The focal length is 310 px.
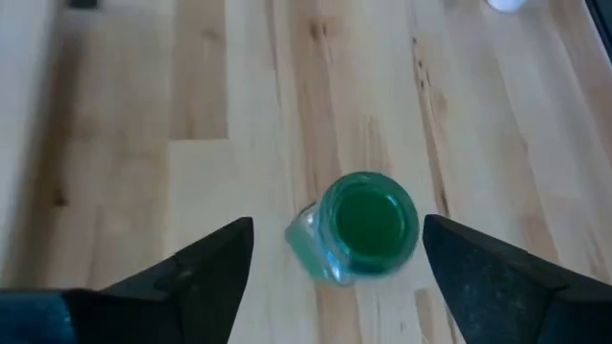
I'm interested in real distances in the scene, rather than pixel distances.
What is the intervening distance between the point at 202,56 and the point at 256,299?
198 millimetres

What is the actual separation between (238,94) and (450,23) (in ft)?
0.754

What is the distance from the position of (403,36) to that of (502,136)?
0.133 metres

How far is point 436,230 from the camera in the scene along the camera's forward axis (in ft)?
0.316

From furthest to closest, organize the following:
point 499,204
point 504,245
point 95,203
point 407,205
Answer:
1. point 499,204
2. point 95,203
3. point 407,205
4. point 504,245

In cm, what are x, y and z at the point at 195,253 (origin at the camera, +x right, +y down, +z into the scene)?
(-2.7, 1.9, 7.4)

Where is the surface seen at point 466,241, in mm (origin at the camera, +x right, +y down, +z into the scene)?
(41, 17, 81)

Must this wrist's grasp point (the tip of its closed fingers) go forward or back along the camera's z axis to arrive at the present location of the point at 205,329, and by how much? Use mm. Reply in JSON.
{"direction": "back", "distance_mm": 41}

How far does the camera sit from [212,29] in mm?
268

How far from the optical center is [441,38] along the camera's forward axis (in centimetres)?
30.7

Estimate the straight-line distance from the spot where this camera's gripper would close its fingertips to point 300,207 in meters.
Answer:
0.128

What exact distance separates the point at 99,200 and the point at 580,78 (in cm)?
46.1

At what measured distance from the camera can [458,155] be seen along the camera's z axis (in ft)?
0.892

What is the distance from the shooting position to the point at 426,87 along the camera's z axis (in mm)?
287

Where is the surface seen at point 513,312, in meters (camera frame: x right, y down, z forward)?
(0.043, 0.029, 0.065)

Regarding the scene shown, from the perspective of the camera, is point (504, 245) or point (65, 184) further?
point (65, 184)

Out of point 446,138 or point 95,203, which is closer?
point 95,203

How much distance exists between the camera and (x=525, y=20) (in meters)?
0.334

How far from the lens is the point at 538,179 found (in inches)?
10.96

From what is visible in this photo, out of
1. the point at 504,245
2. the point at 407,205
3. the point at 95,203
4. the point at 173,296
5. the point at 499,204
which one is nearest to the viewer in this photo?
the point at 173,296

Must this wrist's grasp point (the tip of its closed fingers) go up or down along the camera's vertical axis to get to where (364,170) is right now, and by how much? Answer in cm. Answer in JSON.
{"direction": "up", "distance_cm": 2.3}

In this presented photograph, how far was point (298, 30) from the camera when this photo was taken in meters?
0.282

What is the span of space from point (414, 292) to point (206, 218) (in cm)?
16.4

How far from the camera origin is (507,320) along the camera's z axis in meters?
0.067

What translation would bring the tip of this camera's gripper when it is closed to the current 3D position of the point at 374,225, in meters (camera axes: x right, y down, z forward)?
(0.018, 0.002, 0.020)

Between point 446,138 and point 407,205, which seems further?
point 446,138

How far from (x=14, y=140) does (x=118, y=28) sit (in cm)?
13.0
